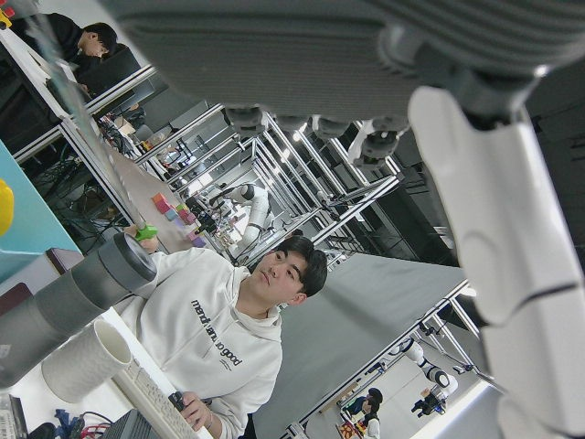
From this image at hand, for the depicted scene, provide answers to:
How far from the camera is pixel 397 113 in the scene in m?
0.10

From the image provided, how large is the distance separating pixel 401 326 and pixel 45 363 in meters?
1.90

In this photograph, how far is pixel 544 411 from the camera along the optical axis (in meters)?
0.08

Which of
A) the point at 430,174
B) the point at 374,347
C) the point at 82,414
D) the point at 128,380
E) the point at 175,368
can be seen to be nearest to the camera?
the point at 430,174

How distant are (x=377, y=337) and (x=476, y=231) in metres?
2.34

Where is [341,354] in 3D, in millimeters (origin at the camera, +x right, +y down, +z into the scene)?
(266, 771, 2384)

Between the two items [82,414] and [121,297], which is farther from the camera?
[82,414]

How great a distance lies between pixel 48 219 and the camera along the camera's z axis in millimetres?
727

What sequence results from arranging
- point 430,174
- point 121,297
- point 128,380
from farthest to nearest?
point 128,380, point 121,297, point 430,174

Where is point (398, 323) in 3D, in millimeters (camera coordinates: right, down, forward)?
(565, 569, 2278)

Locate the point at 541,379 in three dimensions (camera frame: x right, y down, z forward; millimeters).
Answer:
(46, 30, 79)

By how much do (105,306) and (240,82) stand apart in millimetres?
510

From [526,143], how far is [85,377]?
0.68 m

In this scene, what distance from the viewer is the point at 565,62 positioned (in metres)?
0.07

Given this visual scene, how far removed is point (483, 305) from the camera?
0.276ft

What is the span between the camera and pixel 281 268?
1.24 metres

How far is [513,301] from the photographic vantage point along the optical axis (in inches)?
3.03

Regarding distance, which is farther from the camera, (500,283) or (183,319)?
(183,319)

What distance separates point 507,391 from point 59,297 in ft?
1.75

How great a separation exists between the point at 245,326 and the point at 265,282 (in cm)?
16.4

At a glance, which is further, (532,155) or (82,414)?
(82,414)

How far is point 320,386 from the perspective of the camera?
220.3 cm

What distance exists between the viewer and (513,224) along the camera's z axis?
0.242 feet
